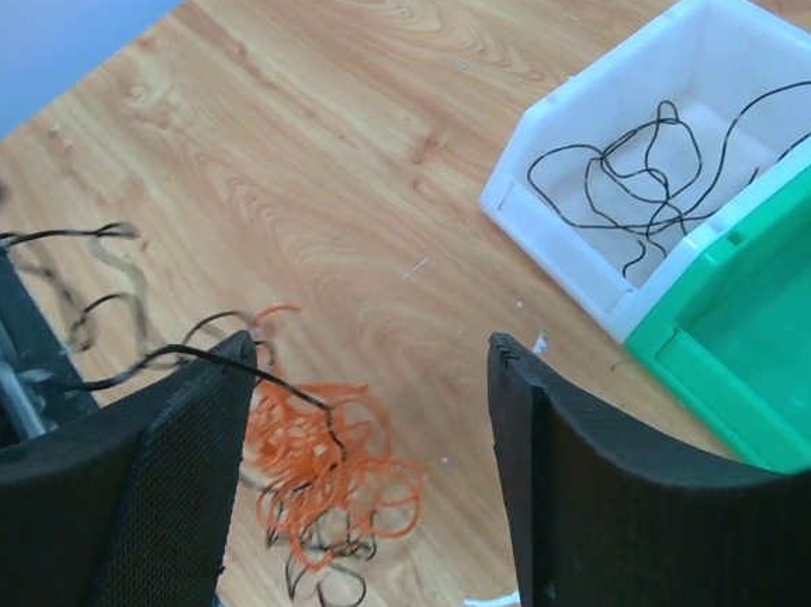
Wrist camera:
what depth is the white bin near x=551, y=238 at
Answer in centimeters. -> Roughly 34.0 cm.
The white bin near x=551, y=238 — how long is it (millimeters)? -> Roughly 186 mm.
